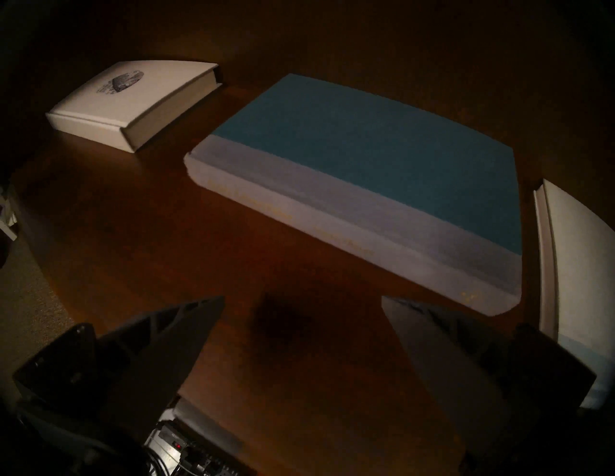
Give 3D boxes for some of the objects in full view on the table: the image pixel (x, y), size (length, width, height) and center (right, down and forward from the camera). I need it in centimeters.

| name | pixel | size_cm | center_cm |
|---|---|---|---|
| blue and gray book | [431, 200] | [23.5, 15.6, 3.1] | [4.8, -6.0, 18.6] |

